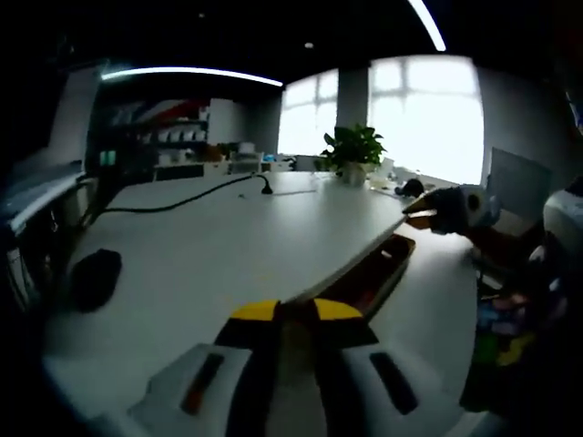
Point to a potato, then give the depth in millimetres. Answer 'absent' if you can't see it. absent
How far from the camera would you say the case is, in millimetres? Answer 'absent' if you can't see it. Its depth is about 201 millimeters.
